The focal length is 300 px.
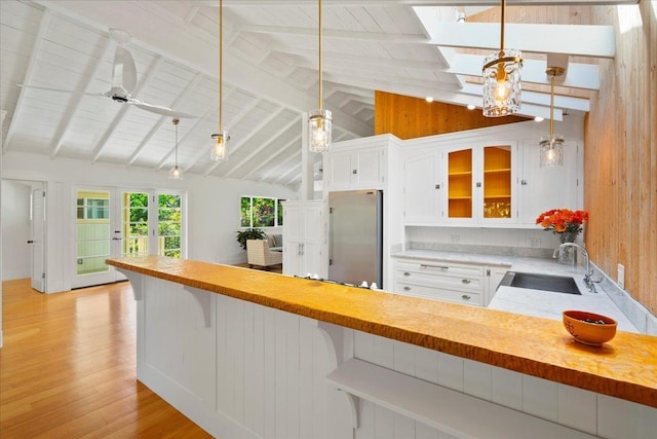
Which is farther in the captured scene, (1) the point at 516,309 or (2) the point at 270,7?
(2) the point at 270,7

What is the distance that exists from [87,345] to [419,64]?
4.37m

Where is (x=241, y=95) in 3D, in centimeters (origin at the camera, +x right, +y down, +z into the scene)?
(-144, -207, 500)

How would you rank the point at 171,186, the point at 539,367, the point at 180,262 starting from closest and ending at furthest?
the point at 539,367 → the point at 180,262 → the point at 171,186

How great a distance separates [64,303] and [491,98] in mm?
6109

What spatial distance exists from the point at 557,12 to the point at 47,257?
7698 millimetres

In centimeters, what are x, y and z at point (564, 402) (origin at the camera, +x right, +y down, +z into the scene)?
(66, 52, 85)

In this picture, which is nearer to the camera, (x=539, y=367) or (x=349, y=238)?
(x=539, y=367)

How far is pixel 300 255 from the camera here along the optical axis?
4.67 metres

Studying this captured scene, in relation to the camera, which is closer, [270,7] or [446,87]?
[270,7]

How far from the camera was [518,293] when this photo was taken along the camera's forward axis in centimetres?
200

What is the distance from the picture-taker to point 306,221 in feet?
15.1

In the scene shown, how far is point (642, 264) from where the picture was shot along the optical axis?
4.21 feet

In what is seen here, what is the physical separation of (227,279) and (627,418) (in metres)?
1.49

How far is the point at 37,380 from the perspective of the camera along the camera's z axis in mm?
2482

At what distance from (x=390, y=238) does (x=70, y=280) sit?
577 cm

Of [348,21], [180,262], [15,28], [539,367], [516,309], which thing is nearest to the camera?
[539,367]

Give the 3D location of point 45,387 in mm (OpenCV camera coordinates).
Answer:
(-2258, 1336, 2395)

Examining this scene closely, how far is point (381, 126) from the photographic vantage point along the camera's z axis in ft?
14.7

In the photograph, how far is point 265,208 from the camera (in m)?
9.28

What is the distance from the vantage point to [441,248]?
13.3 feet

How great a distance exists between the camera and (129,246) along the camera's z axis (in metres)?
6.21

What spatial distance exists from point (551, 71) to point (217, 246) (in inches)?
293
